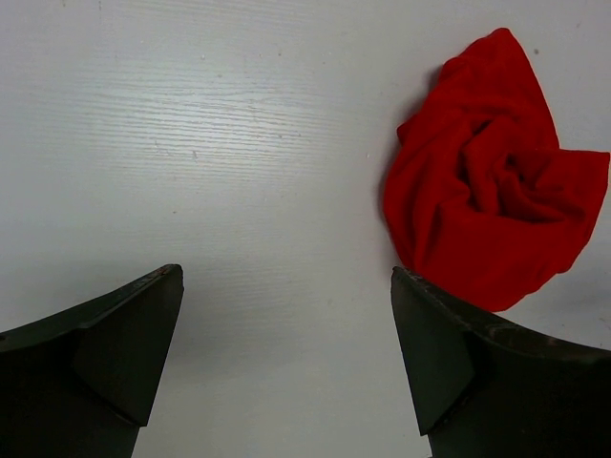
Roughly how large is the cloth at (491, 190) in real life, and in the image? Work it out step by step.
Physical size ≈ 18.8 cm
Endpoints: (423, 106), (557, 272)
Apparent size = √((557 - 423)² + (272 - 106)²) = 213 px
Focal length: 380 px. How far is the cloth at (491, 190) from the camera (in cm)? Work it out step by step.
Depth = focal length · physical size / apparent size = 380 · 18.8 / 213 = 33.5 cm
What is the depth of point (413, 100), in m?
0.385
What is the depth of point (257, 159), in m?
0.340
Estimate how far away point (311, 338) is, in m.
0.377
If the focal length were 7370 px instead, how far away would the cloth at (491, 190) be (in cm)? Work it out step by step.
Depth = focal length · physical size / apparent size = 7370 · 18.8 / 213 = 650.5 cm
